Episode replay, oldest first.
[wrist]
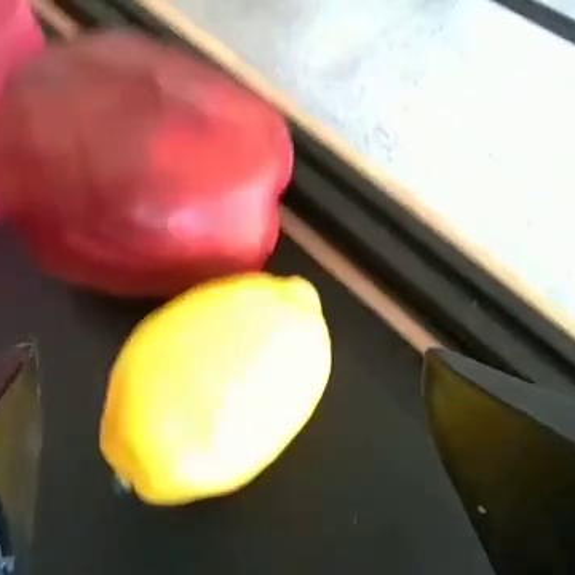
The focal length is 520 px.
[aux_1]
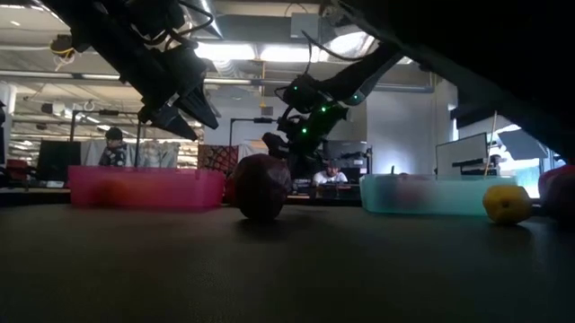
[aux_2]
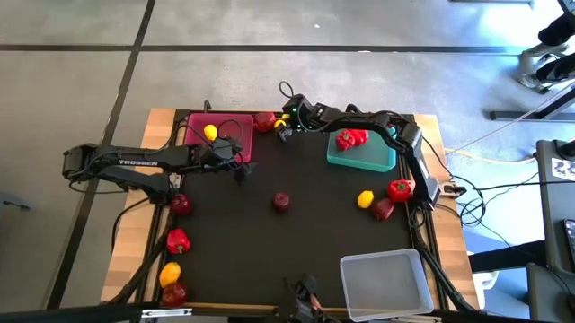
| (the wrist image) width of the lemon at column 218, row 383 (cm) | 6.1 |
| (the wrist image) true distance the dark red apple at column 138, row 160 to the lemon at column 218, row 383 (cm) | 6.0 |
